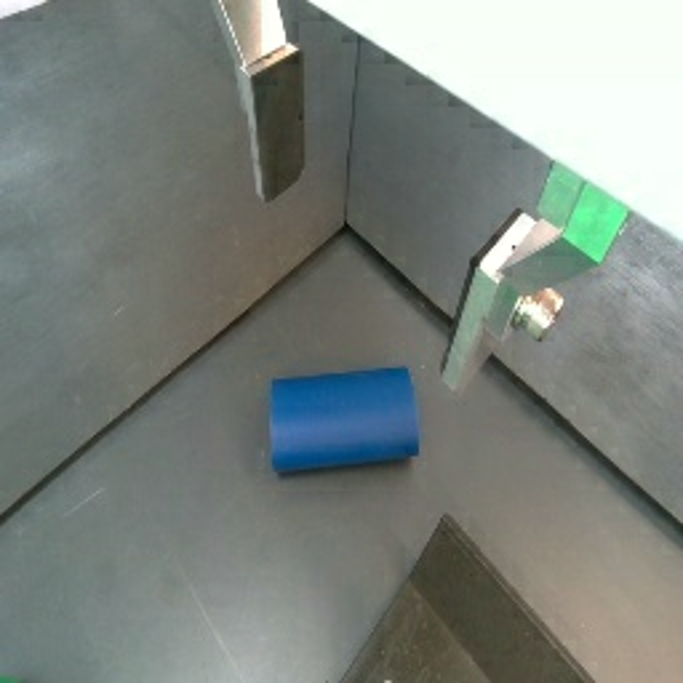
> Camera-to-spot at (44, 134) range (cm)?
28.1
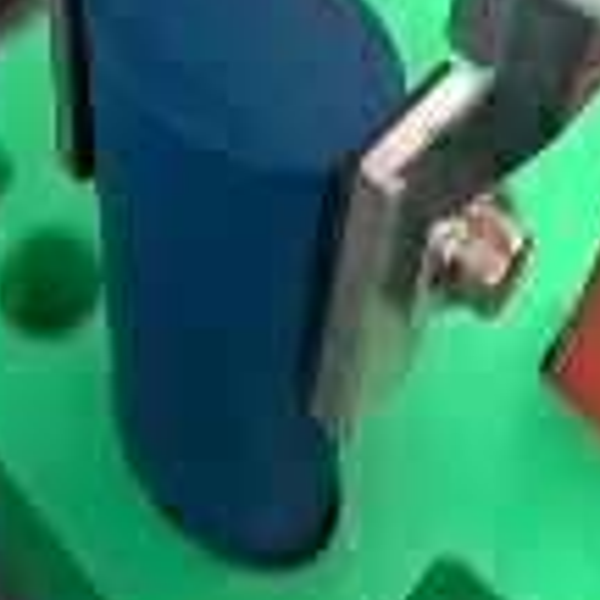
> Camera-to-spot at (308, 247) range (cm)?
12.8
